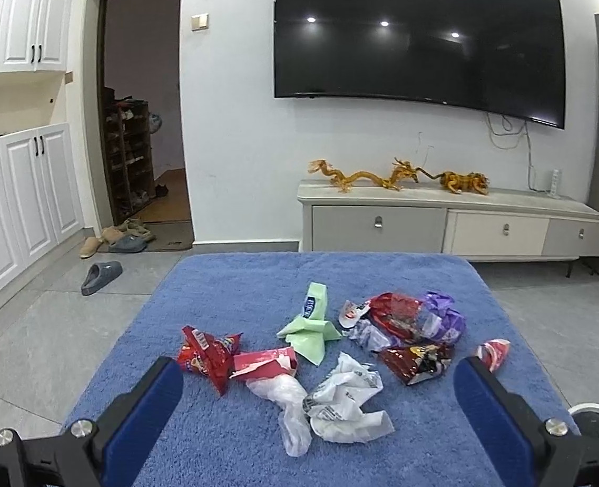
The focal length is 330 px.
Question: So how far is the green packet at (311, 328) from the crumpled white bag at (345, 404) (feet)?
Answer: around 0.5 ft

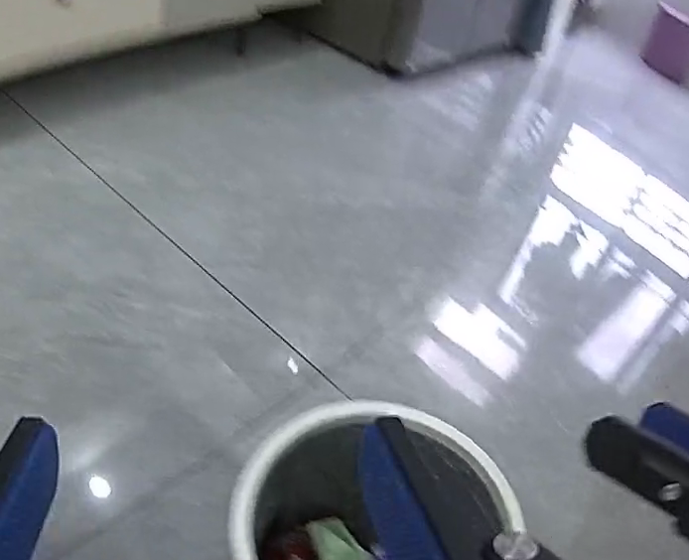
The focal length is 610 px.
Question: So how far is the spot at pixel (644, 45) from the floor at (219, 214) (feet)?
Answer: around 10.0 ft

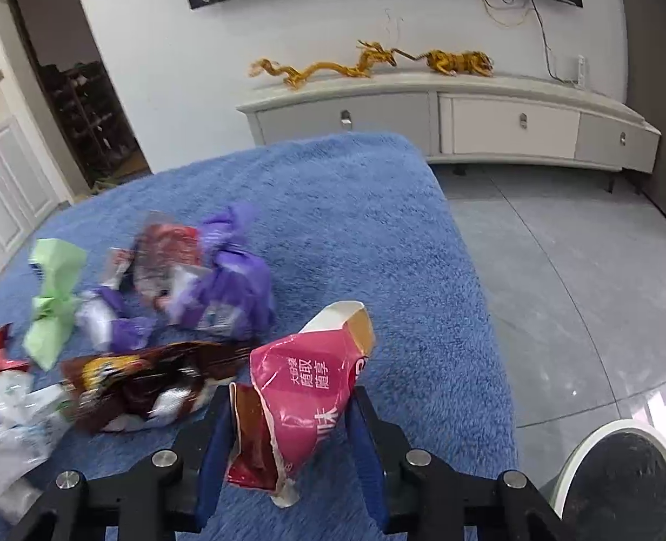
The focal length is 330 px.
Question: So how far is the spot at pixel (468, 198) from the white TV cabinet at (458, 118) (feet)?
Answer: around 0.9 ft

